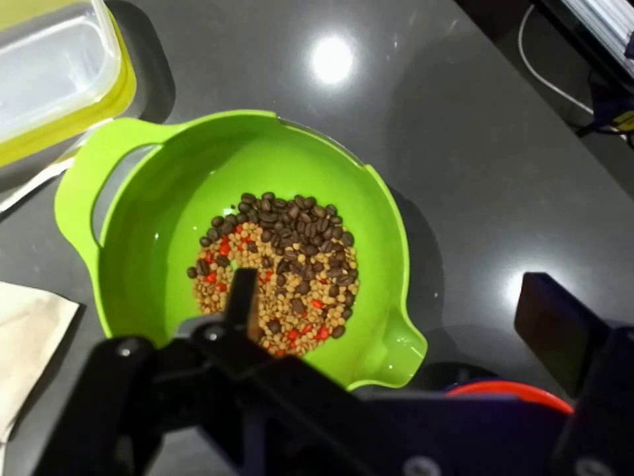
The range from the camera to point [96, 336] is 0.37 m.
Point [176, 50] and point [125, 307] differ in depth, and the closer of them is point [125, 307].
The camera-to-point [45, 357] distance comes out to 0.36 m.
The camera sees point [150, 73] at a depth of 0.39 m.
